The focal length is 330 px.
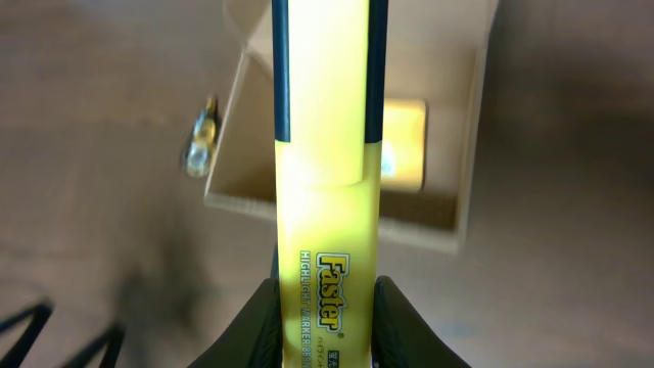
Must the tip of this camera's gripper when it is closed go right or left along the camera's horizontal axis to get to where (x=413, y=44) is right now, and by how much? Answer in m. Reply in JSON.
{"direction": "right", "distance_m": 0.065}

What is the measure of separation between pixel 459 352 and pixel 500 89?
233 millimetres

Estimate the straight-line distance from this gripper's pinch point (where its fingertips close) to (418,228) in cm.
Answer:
21.7

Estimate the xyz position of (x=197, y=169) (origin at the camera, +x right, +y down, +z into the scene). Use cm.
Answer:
(-14.6, -1.5, 38.3)

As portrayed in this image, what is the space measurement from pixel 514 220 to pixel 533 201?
22mm

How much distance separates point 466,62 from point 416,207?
0.413 ft

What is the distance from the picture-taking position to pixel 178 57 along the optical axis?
0.457 metres

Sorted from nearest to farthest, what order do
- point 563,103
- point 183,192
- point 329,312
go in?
point 329,312 → point 563,103 → point 183,192

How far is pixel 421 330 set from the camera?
67 millimetres

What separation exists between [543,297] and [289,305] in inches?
10.08

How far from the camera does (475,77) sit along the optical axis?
0.240m

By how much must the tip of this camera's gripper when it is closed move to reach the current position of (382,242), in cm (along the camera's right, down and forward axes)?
(5.4, 2.1, 21.1)

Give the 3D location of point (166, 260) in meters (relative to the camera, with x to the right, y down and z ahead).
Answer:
(-0.181, 0.089, 0.378)

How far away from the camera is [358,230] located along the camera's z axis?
7.6 centimetres

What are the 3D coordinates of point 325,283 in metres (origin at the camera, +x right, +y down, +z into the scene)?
(0.000, 0.024, 0.079)

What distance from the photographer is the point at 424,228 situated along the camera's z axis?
293 mm

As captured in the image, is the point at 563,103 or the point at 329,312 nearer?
the point at 329,312

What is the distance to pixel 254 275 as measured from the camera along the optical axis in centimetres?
33.8

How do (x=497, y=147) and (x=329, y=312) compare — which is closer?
(x=329, y=312)

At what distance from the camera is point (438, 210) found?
293mm

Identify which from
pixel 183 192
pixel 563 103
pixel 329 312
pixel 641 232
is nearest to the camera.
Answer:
pixel 329 312

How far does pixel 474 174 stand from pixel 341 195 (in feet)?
0.839

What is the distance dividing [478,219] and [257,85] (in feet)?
0.752

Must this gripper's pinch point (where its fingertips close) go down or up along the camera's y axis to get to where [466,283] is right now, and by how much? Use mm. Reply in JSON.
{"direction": "down", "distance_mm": 49}

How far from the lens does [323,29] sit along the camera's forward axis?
6.7 centimetres

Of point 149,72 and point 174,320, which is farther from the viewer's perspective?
point 149,72

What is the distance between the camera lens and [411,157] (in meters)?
0.299
